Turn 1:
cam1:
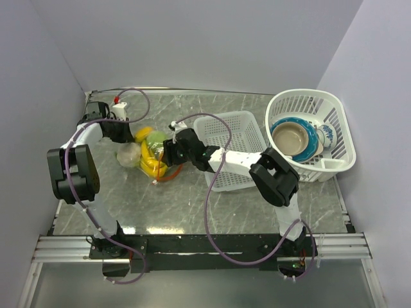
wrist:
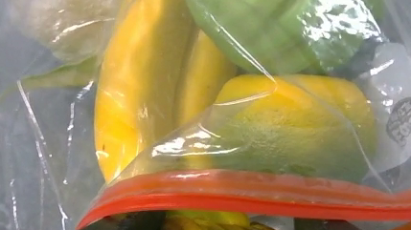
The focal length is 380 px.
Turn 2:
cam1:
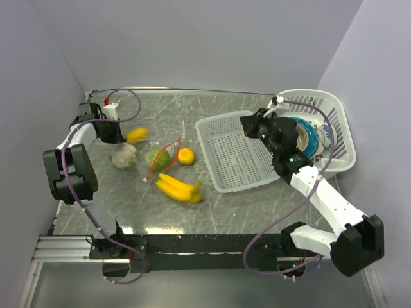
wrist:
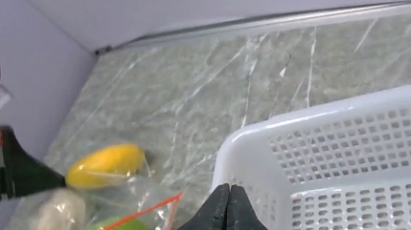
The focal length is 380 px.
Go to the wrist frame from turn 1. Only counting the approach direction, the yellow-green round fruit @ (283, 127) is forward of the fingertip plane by 1.6 cm.
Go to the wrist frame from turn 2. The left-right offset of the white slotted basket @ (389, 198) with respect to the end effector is 15.9 cm right.
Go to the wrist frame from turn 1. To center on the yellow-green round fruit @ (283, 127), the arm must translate right.
